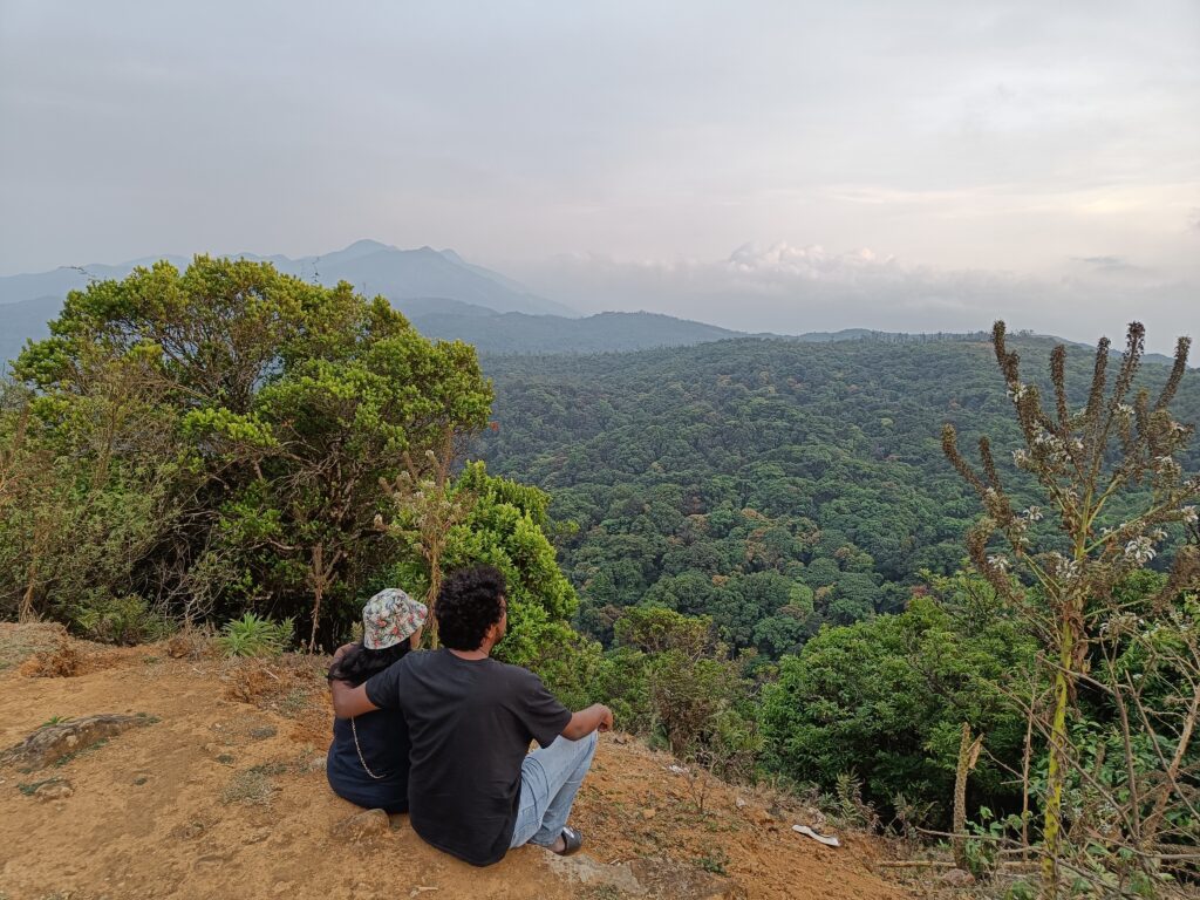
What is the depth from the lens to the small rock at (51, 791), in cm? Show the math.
Edges: (34, 794), (73, 788)
Physical span across the view: about 19.4 cm
Span in the image = sqrt((73 - 34)^2 + (794 - 788)^2) = 39 px
Focal length: about 630 px
Distance from the camera = focal length * physical span / span in the image = 630 * 19.4 / 39 = 313.4 cm
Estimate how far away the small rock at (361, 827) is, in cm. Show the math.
Edges: (333, 828), (390, 820)
Physical span across the view: about 27.1 cm
Span in the image = sqrt((390 - 333)^2 + (828 - 820)^2) = 58 px
Distance from the camera = focal length * physical span / span in the image = 630 * 27.1 / 58 = 294.4 cm
